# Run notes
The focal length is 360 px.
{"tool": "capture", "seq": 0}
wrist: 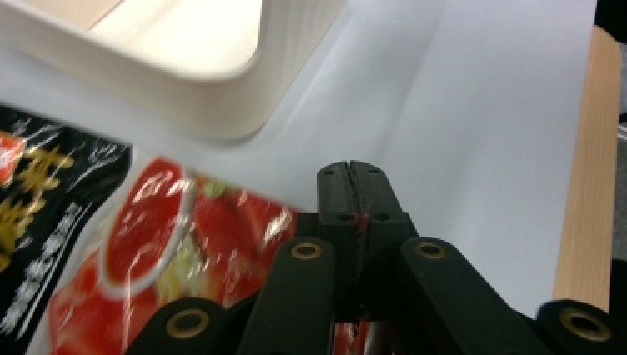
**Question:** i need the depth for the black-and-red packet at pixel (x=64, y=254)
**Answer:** 11.2cm

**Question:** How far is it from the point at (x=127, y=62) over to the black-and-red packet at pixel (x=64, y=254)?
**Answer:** 6.5cm

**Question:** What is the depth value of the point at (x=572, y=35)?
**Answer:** 21.8cm

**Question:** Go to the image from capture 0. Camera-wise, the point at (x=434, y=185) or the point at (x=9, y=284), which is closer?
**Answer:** The point at (x=9, y=284)

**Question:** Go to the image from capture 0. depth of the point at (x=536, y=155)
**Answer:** 17.6cm

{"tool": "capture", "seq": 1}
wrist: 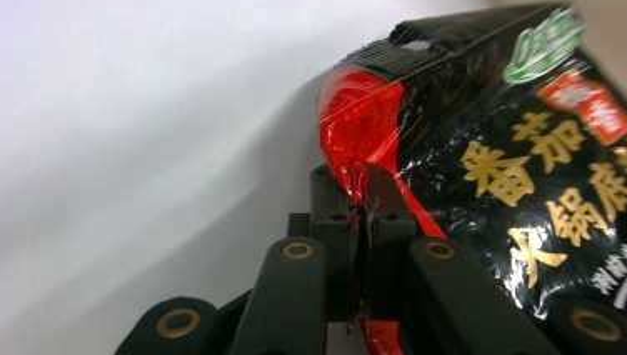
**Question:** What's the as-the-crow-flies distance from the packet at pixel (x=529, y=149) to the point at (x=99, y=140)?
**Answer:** 13.5cm

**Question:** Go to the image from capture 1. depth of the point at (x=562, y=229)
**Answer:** 9.5cm

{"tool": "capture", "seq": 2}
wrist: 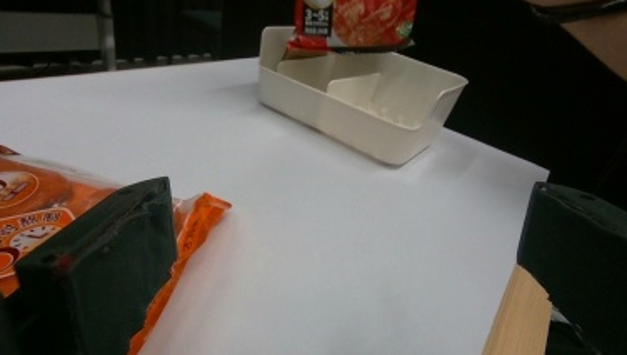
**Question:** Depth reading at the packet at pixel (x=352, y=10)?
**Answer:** 40.3cm

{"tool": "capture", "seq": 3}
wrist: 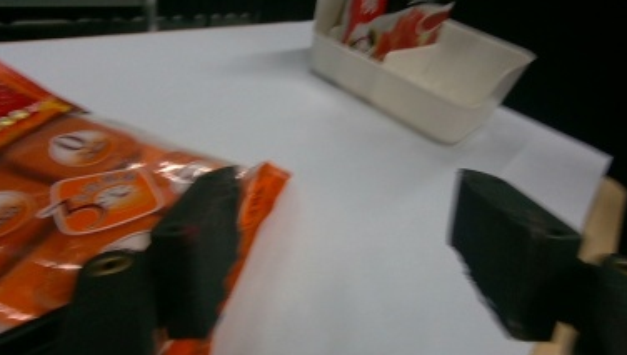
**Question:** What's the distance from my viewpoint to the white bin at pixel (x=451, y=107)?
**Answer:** 35.6cm

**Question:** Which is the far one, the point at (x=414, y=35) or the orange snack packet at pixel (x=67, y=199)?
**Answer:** The point at (x=414, y=35)

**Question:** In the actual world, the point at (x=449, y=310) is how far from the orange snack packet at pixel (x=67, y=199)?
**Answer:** 22.9cm

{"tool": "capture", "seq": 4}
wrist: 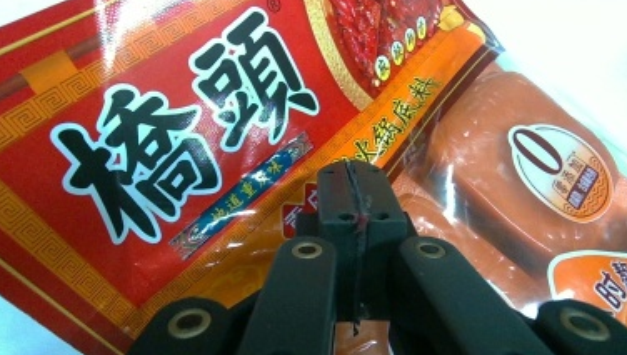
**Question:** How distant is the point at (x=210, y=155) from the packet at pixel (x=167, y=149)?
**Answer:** 1.2cm

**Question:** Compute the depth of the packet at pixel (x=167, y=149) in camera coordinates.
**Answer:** 10.3cm

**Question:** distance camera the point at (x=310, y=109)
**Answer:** 12.1cm

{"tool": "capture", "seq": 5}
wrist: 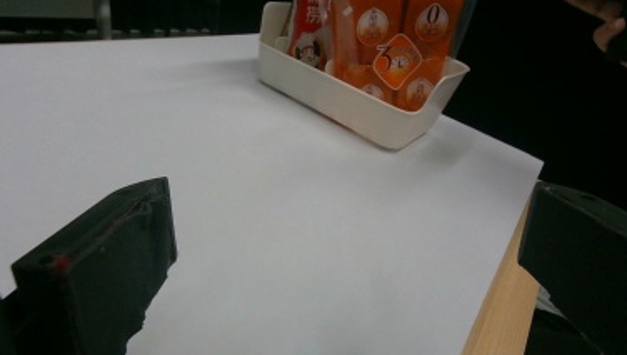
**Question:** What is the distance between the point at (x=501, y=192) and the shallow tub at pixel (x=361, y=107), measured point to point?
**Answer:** 17.9cm

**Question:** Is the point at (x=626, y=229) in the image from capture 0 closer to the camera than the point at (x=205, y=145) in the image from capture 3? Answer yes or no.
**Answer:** No

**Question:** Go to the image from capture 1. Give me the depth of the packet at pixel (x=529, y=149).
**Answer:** 10.5cm

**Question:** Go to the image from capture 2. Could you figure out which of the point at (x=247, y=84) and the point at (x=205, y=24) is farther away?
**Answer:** The point at (x=205, y=24)

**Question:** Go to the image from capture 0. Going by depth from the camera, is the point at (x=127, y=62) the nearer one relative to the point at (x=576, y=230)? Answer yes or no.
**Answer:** Yes

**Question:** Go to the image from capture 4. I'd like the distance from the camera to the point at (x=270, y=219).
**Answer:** 9.9cm

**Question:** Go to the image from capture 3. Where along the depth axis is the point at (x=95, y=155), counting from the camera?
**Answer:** 22.5cm

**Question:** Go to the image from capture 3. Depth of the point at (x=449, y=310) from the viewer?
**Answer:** 22.0cm

